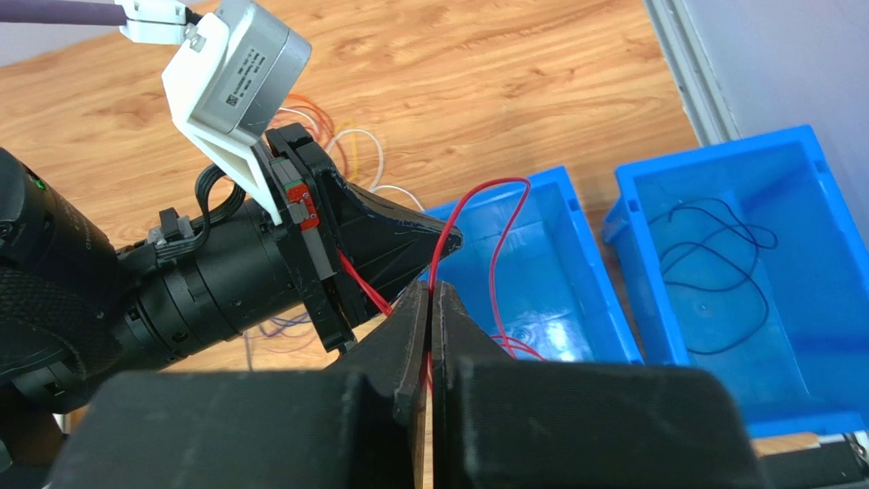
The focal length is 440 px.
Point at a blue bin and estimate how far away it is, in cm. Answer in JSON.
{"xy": [770, 330], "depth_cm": 41.1}
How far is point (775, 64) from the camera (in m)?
0.426
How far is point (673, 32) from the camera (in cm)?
53.2
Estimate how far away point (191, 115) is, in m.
0.144
